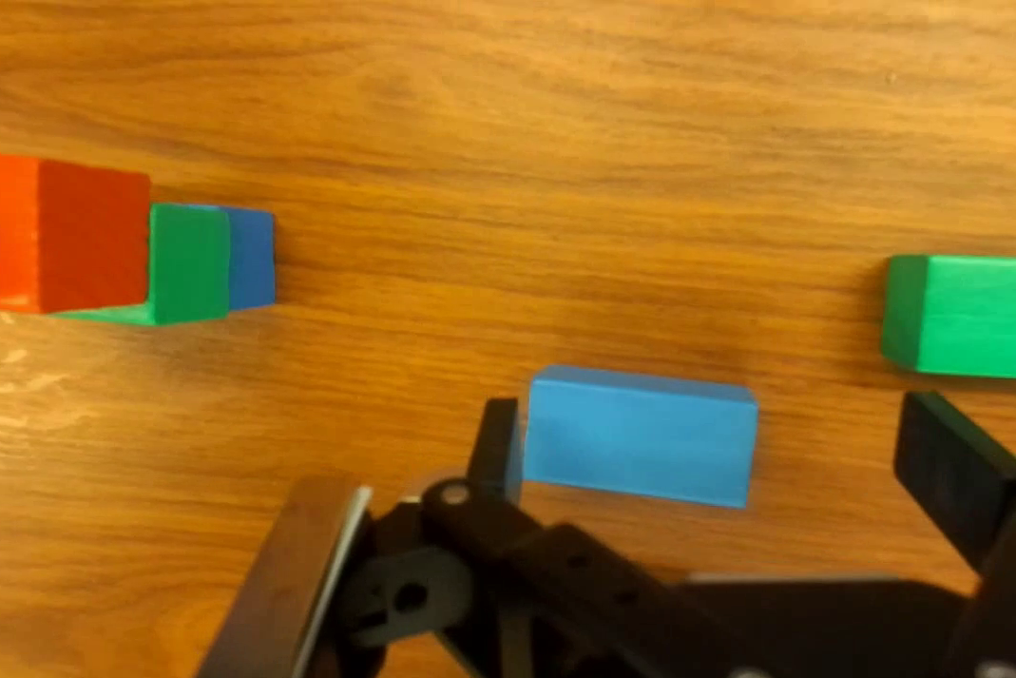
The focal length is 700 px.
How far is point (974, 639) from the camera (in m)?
0.074
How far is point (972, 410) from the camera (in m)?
0.203
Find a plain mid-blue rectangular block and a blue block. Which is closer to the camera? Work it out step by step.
Plain mid-blue rectangular block: pixel (634, 434), depth ≈ 18.2 cm
Blue block: pixel (254, 281), depth ≈ 21.2 cm
Compare the depths: 18.2 < 21.2
Closer: plain mid-blue rectangular block
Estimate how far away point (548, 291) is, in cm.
21.4
